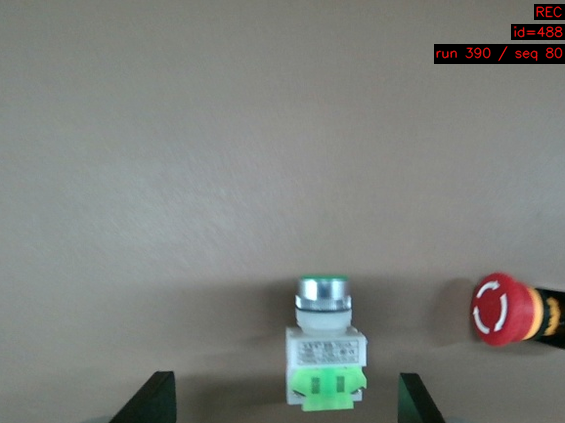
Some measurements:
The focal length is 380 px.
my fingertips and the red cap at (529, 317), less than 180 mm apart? Yes.
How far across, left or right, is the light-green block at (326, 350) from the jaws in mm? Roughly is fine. About 17 mm right.
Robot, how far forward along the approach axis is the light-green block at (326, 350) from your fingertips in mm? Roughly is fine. 7 mm in the pointing direction.
